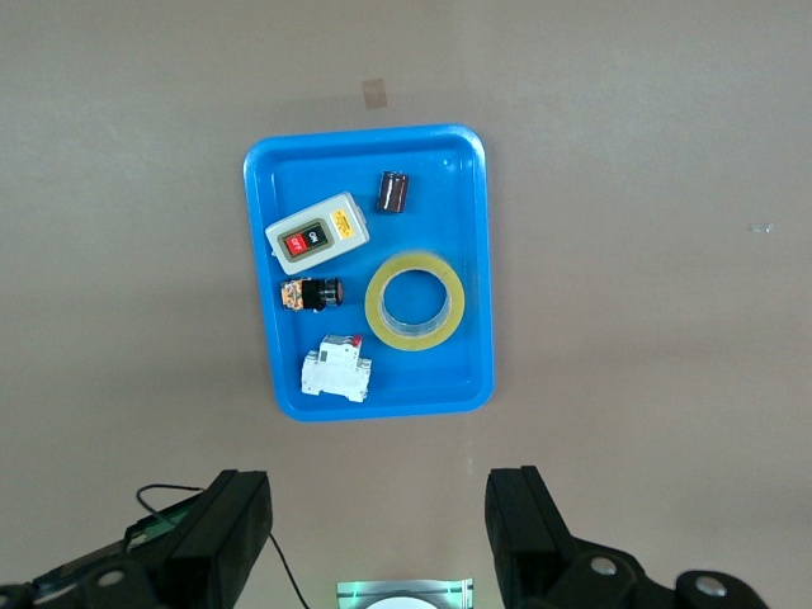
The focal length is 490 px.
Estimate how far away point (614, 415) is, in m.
0.633
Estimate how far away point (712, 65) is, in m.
0.532
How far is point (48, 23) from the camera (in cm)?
51.8
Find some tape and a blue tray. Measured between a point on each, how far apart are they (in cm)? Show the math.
Tape: pixel (407, 336), depth ≈ 55.7 cm
Blue tray: pixel (294, 171), depth ≈ 55.6 cm
Difference across the image ≈ 22.7 cm
Depth difference = 55.7 − 55.6 = 0.1 cm
Total distance = √(difference across the image² + depth difference²) = √(22.7² + 0.1²) = 22.7 cm
